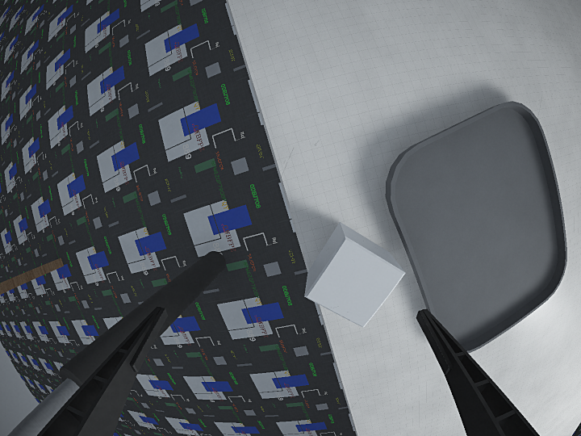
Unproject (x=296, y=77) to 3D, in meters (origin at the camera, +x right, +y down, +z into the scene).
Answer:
(0.005, -0.109, 0.185)

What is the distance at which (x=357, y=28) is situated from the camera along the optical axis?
6.74 inches

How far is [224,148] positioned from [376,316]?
0.831 m

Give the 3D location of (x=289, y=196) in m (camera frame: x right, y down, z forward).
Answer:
(-0.001, -0.016, 0.202)

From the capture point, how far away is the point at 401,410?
230 mm

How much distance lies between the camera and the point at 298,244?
0.936 meters

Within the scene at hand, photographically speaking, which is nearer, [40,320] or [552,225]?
[552,225]

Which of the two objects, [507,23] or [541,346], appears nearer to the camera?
[507,23]

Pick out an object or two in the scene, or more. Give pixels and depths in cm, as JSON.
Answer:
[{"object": "tray", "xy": [481, 221], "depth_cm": 18.4}, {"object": "cube", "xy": [352, 276], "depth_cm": 15.8}]

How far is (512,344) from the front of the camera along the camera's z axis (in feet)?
0.660

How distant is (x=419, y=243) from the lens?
19.4cm

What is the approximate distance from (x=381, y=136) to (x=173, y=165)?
92.7 cm

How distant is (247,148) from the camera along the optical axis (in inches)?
35.31

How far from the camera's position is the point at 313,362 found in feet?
3.356

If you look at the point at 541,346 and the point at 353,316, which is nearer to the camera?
the point at 353,316

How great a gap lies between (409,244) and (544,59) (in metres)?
0.255

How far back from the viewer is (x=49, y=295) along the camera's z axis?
3.961 feet

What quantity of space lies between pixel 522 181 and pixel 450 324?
0.148m
